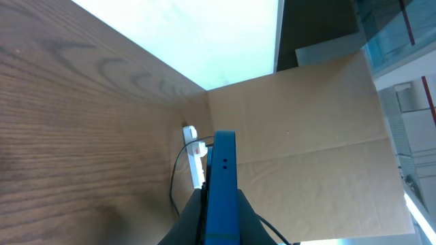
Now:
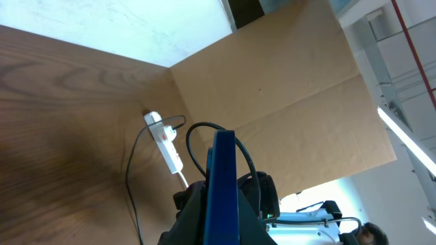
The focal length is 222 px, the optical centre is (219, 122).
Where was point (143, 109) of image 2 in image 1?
[183, 121]
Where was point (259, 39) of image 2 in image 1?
[296, 85]
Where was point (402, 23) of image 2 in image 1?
[430, 101]
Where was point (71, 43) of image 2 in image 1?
[147, 51]
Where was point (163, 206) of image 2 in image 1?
hidden
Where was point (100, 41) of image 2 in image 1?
[168, 55]
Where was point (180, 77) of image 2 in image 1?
[216, 101]
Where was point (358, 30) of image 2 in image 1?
[384, 97]
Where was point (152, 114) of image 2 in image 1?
[191, 128]
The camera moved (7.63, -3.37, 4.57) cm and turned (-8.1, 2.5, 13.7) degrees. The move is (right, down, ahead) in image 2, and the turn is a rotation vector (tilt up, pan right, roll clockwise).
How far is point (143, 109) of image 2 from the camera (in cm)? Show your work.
Same point in image 1: (183, 121)
Lens distortion: small
With the camera's turn undone = (183, 121) rotated by (8.1, -2.5, -13.7) degrees = (170, 99)
Parallax in x = 170 - 143 = 27 px
Pixels from centre = 170 - 219 = -49 px
Depth = (focal length * move right - pixels from centre * move ahead) / parallax = (222 * 7.63 - (-49) * 4.57) / 27 = (1693.86 - (-223.93)) / 27 = 1917.79 / 27 = 71.0 cm
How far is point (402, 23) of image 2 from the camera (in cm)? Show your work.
Same point in image 1: (430, 101)
Lens distortion: small
With the camera's turn undone = (430, 101) rotated by (8.1, -2.5, -13.7) degrees = (406, 22)
Parallax in x = 406 - 402 = 4 px, too small to triangulate
Depth by eye: about 240.0 cm
